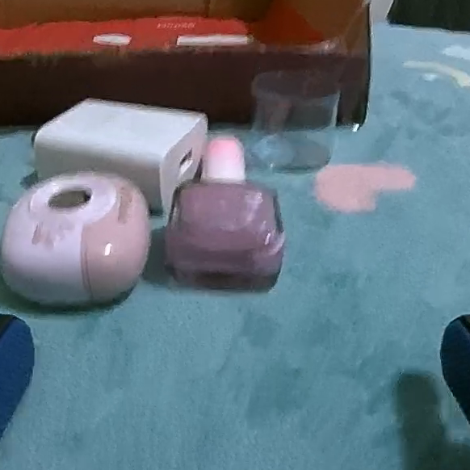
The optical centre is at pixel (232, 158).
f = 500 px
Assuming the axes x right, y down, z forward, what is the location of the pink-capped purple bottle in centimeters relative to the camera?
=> -0.4, 1.5, 14.4
